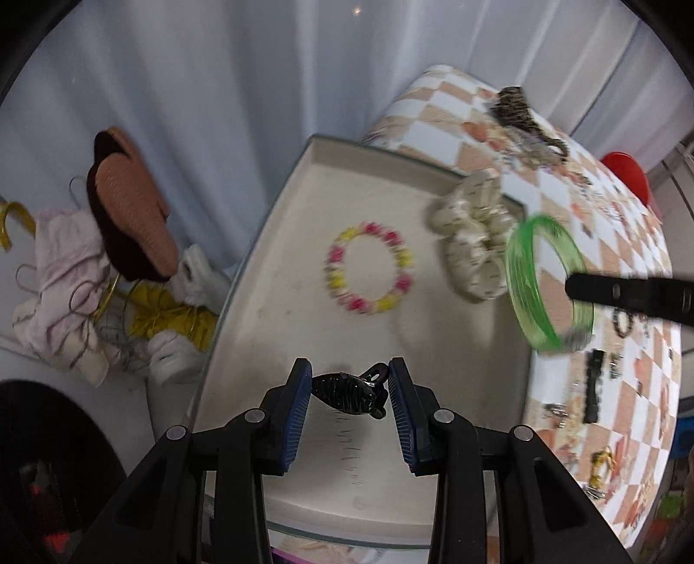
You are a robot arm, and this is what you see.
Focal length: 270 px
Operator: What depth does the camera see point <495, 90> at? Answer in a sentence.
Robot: From where the picture was taken, point <495, 90> is about 38.2 cm away.
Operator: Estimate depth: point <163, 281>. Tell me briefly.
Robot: From the lens, point <163, 281> is about 37.1 cm away.
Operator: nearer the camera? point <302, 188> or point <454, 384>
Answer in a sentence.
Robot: Between point <302, 188> and point <454, 384>, the lens is nearest to point <454, 384>.
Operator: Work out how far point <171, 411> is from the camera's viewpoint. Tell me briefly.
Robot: The camera's distance to point <171, 411> comes out to 58.9 cm.
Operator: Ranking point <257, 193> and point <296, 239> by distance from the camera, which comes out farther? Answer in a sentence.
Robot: Between point <257, 193> and point <296, 239>, the greater distance from the camera belongs to point <257, 193>.
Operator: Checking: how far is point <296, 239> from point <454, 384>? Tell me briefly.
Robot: The straight-line distance between point <296, 239> and point <454, 384> is 16.4 cm.
